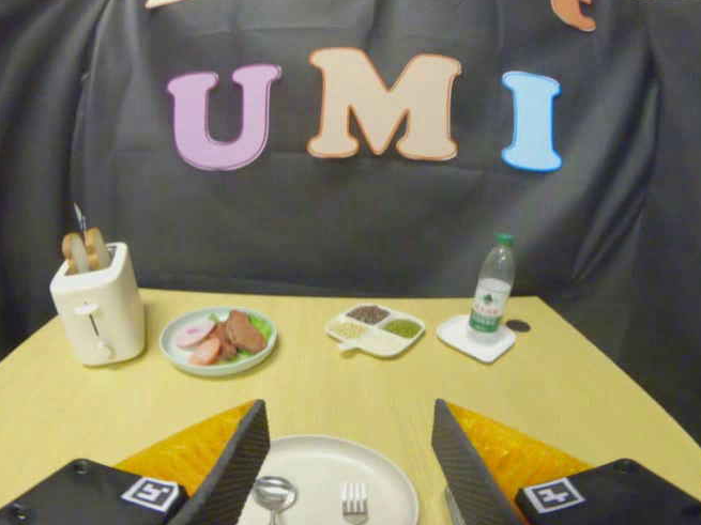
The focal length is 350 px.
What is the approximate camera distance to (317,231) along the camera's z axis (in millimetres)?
790

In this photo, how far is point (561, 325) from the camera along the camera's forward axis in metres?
0.720

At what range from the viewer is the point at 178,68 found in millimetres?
633

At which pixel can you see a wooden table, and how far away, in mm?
(580, 388), 464 mm

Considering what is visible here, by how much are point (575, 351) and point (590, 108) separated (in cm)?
70.6

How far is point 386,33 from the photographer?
2.037 feet

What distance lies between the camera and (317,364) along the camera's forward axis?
1.832 ft

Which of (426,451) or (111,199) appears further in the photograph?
(111,199)

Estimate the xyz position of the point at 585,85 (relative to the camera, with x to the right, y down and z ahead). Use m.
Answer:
(0.611, -0.549, 0.651)

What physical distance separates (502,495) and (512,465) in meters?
0.019

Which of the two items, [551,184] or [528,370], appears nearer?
[528,370]

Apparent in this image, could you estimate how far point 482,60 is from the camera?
64.4 cm

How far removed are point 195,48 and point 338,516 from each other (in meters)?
1.004

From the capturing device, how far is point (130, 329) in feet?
1.579

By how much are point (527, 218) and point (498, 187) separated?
12.0 centimetres

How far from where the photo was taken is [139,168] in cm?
71.8

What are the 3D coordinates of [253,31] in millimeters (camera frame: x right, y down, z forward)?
(-228, -607, 609)

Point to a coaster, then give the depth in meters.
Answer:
(519, 327), 0.716 meters
